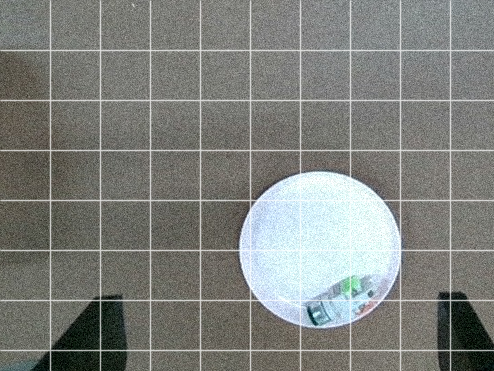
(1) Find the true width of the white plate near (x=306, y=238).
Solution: 186 mm
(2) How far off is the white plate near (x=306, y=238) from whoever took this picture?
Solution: 614 mm
